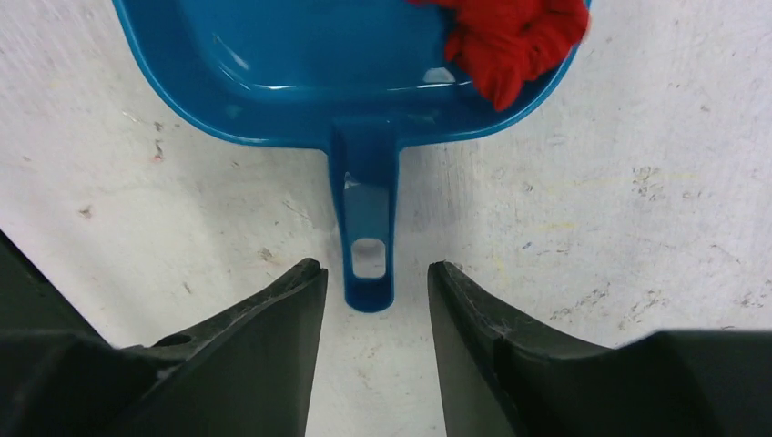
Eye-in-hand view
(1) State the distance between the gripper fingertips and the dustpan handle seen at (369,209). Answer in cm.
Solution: ~2.6 centimeters
